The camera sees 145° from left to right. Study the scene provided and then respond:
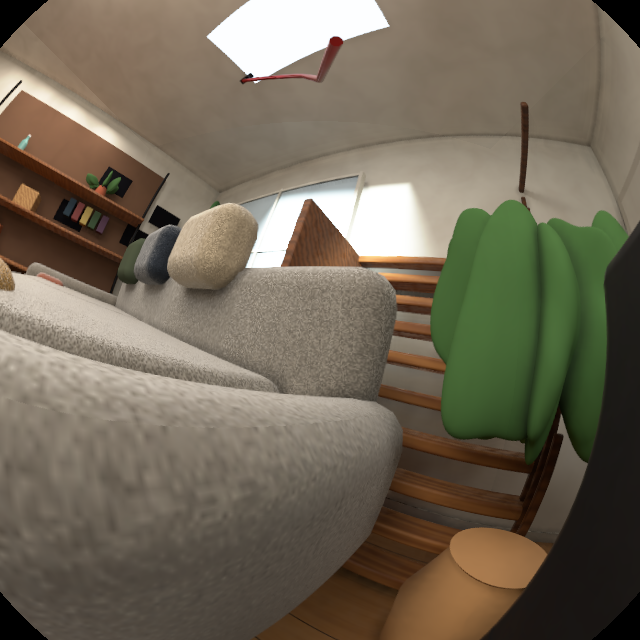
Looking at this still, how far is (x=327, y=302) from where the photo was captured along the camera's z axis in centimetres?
61.1

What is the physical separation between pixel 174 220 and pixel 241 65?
2.15 m

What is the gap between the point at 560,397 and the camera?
1.058 feet

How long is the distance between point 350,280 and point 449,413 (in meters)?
0.38

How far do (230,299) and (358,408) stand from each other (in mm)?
584

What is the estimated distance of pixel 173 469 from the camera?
0.11 metres

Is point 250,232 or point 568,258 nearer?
point 568,258

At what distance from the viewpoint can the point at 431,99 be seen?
4.134 ft

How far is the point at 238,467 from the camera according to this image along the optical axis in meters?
0.15

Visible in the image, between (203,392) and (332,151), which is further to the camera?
(332,151)

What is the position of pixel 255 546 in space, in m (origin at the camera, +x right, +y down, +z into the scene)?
(-0.049, 0.171, 0.132)

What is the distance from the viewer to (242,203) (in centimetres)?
253.3

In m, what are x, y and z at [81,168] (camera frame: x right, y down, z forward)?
(-2.704, -1.718, 1.565)

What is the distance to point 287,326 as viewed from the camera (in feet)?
2.15

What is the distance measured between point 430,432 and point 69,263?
3568 mm

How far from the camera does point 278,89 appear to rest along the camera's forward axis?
4.888ft

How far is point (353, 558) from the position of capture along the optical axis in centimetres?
55.1

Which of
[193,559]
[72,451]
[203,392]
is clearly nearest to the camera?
[72,451]

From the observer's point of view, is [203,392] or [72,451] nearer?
[72,451]

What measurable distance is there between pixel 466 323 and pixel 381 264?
1.14 metres

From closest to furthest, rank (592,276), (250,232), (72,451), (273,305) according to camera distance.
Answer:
(72,451) → (592,276) → (273,305) → (250,232)

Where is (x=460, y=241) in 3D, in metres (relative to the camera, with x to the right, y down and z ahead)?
(0.362, -0.202, 0.561)

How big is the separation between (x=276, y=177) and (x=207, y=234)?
7.336 ft
